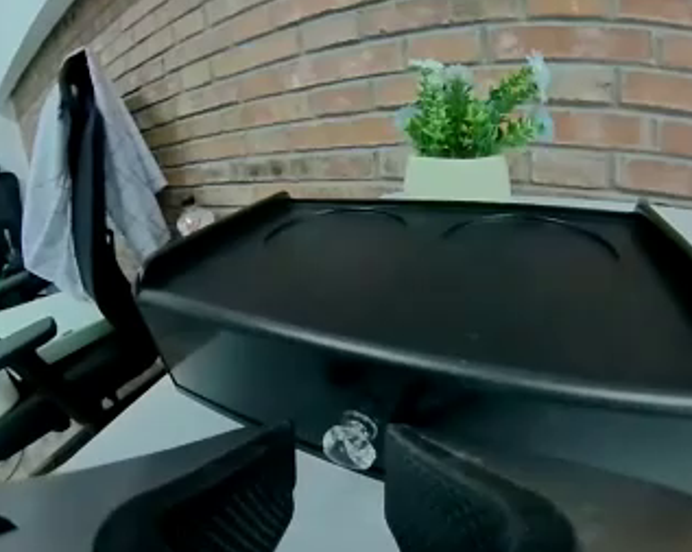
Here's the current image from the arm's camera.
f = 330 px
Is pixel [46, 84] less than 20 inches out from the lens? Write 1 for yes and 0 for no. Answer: 0
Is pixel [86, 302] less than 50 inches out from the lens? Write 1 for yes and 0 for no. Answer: 1
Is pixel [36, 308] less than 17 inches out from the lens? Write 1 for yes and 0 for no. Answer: 0
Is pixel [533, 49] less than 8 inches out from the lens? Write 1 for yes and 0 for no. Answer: 0
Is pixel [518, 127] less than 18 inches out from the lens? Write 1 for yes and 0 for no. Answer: 1
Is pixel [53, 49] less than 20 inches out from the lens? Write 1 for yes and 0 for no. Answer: 0
